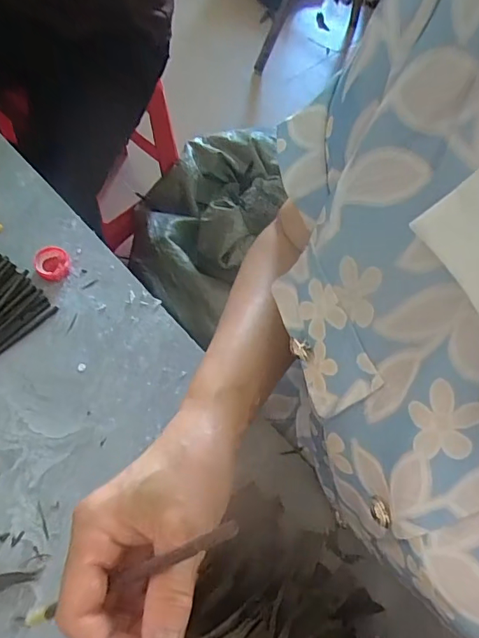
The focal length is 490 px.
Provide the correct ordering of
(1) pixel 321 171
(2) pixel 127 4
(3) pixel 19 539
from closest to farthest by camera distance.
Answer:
1. (1) pixel 321 171
2. (3) pixel 19 539
3. (2) pixel 127 4

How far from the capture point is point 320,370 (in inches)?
10.90

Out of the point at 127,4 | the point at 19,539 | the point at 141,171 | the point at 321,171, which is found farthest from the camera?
the point at 141,171

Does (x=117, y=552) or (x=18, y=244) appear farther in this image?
(x=18, y=244)

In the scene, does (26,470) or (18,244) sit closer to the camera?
(26,470)

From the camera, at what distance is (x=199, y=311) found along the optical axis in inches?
41.59

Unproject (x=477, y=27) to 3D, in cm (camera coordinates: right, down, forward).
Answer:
(9.8, -12.0, 20.2)

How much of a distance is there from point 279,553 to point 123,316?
0.250 m

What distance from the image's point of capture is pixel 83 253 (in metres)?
0.501

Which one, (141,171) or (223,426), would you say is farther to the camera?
(141,171)

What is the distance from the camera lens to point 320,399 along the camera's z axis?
0.275 meters

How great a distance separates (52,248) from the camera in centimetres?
49.0

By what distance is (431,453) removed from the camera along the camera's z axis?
224mm

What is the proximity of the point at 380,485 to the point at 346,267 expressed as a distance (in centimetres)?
11.9

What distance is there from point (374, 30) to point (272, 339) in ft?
0.635

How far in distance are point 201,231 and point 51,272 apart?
0.651m

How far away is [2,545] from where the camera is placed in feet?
1.236

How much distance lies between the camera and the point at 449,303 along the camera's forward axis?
0.708ft

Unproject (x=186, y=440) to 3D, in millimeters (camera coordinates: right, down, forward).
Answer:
(-28, 65, 263)

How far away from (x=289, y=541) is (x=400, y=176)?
0.931ft

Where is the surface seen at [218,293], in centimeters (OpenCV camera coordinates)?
(-4.6, -5.4, 106.4)

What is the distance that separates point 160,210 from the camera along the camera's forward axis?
1.193 m

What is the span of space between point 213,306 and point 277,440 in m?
0.641
